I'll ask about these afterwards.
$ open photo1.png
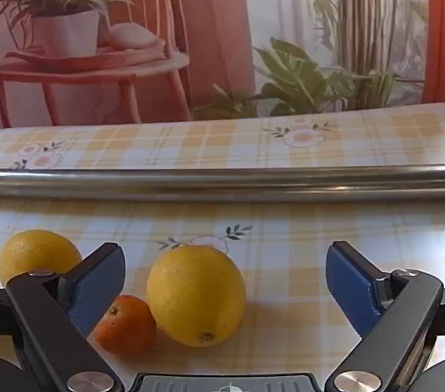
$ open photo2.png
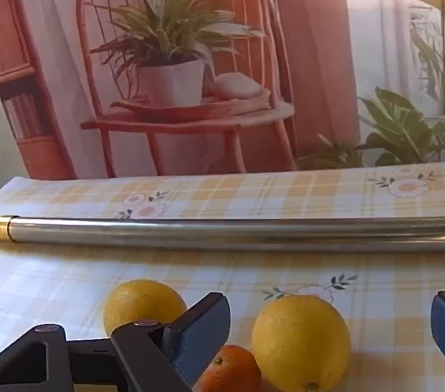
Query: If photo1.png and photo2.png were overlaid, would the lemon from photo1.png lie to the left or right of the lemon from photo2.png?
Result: left
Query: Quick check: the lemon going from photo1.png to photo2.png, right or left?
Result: right
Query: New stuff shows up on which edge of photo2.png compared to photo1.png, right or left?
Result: left
